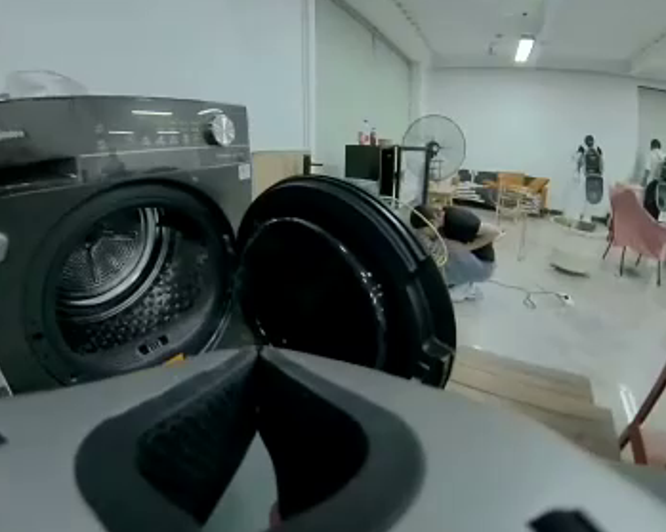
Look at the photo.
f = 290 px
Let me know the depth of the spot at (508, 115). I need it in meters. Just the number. 4.76
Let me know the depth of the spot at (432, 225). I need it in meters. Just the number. 1.96
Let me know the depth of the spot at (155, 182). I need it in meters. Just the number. 0.42
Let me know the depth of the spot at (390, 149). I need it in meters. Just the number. 2.62
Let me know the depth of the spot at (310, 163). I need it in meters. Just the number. 2.00
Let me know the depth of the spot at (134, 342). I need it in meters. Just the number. 0.55
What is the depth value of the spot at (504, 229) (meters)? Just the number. 4.08
